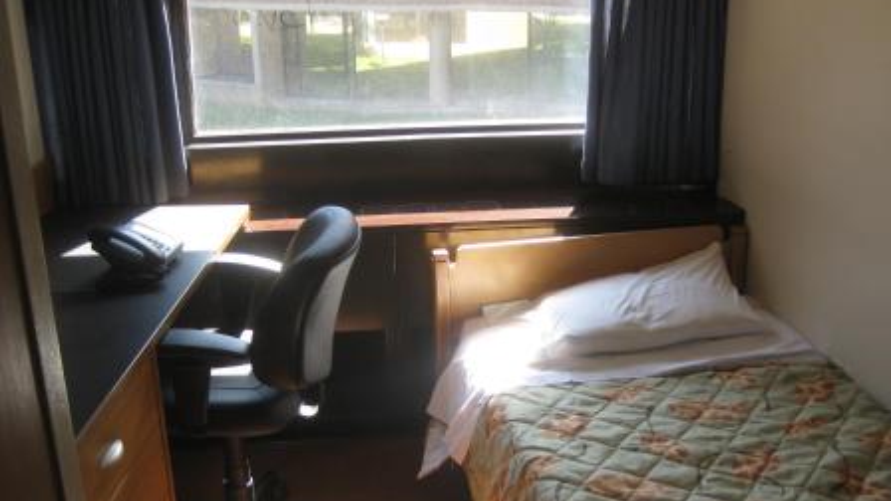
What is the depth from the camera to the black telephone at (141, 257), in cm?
214.5
